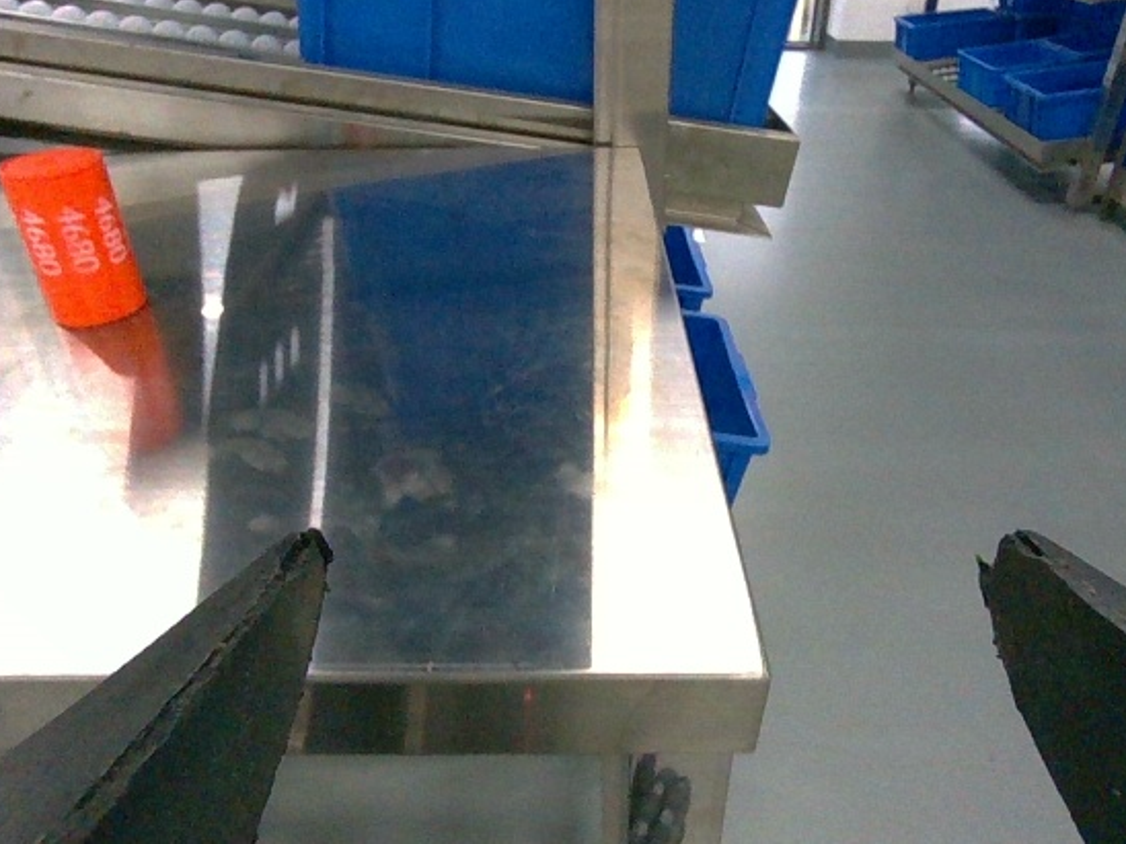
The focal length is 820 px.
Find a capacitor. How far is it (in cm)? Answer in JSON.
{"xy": [77, 237], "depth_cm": 40.9}
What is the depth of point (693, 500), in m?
0.31
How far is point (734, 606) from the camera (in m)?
0.26
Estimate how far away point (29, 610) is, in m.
0.26
